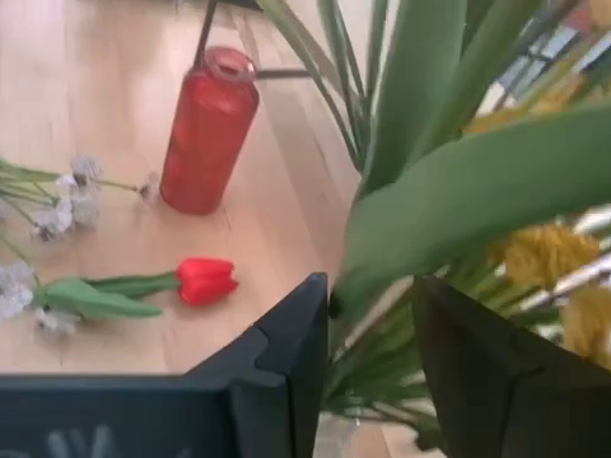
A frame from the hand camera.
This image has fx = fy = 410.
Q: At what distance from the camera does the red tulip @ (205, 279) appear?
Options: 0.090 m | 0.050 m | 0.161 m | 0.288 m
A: 0.288 m
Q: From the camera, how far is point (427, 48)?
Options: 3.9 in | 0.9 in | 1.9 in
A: 3.9 in
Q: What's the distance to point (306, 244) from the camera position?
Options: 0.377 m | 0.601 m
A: 0.377 m
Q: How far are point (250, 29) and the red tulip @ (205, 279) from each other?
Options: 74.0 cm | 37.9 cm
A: 37.9 cm
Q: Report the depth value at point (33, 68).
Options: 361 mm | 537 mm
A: 361 mm
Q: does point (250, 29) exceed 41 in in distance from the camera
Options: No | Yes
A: No
